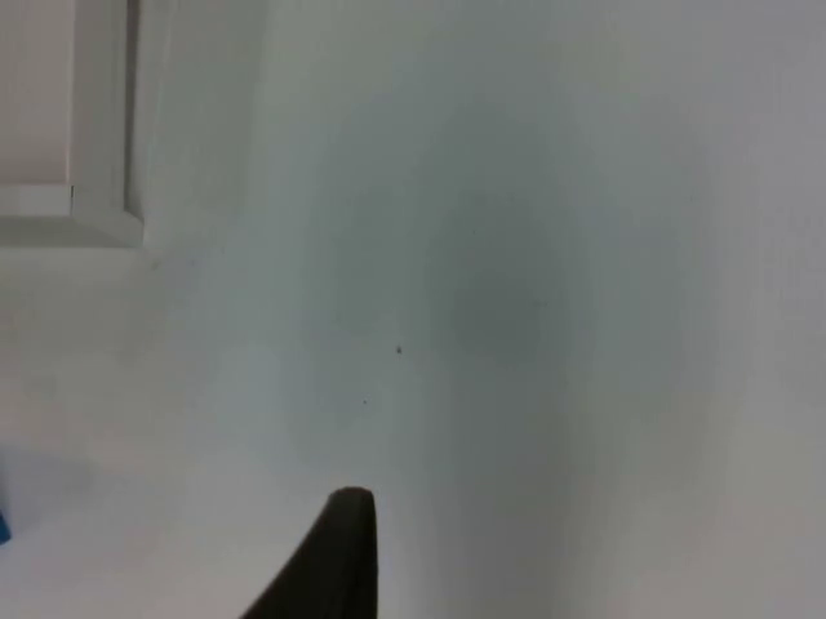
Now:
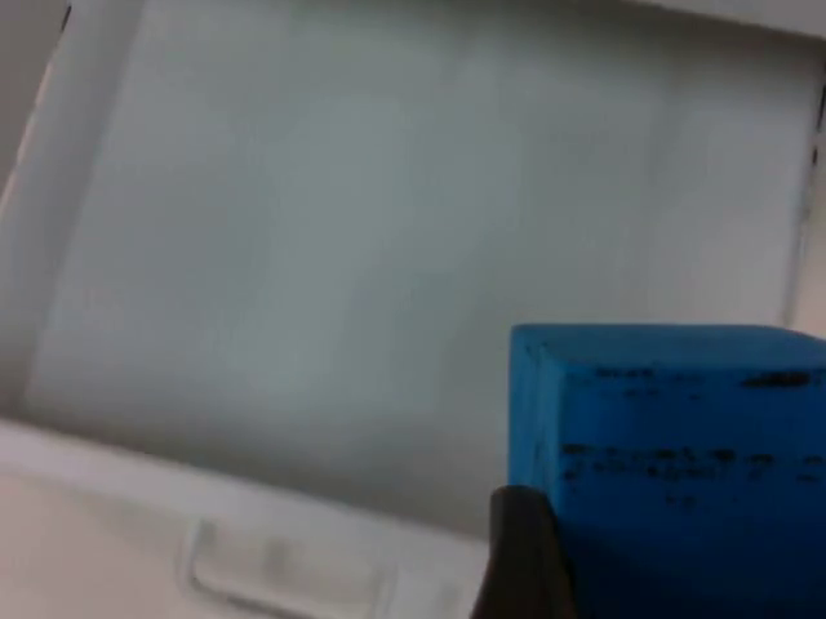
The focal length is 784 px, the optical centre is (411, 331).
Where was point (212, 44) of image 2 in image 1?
out of view
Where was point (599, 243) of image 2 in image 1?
out of view
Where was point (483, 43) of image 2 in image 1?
out of view
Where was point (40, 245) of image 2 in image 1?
out of view
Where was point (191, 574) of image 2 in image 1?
out of view
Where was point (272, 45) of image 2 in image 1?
out of view
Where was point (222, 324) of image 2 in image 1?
out of view
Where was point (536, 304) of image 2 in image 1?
out of view
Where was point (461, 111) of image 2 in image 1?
out of view
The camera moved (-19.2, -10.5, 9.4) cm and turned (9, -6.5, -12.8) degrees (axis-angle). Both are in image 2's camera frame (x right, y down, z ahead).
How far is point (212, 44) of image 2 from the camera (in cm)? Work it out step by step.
Match in image 1: out of view, so can't triangulate
Depth by eye ≈ 34.0 cm
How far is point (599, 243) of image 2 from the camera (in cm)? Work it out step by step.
Match in image 1: out of view, so can't triangulate
Depth by eye ≈ 31.5 cm
